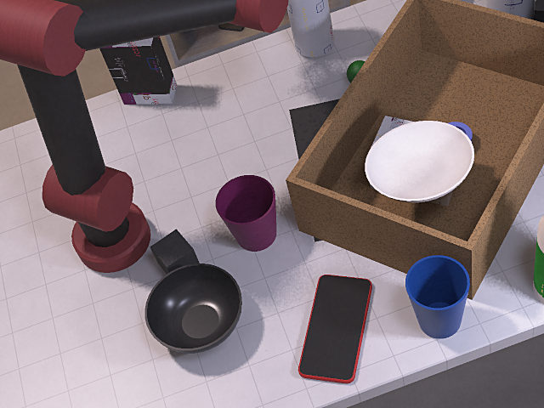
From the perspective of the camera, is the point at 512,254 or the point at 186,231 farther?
the point at 186,231

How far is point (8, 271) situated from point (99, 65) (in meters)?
1.529

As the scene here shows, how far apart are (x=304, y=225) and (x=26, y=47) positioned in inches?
18.14

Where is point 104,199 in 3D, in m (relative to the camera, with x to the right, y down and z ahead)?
(-0.218, -0.006, 1.294)

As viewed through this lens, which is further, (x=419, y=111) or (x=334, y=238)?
(x=419, y=111)

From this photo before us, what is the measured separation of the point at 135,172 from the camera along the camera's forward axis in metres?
1.504

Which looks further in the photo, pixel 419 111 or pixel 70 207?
pixel 419 111

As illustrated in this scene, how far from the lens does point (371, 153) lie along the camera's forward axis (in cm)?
132.5

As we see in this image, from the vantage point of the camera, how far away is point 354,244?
1.338 metres

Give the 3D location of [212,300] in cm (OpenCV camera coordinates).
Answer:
(-8.1, 13.0, 134.6)

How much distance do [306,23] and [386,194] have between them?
0.370 m

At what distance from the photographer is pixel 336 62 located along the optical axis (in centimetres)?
156.5

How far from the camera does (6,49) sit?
112.6 centimetres

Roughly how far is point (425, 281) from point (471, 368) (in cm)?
96.1

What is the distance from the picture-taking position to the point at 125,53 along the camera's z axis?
4.881ft

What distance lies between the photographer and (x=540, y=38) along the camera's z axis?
1.393 m

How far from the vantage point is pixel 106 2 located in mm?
1157

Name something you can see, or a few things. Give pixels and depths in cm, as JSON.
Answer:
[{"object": "cup", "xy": [438, 291], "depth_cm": 127.0}]
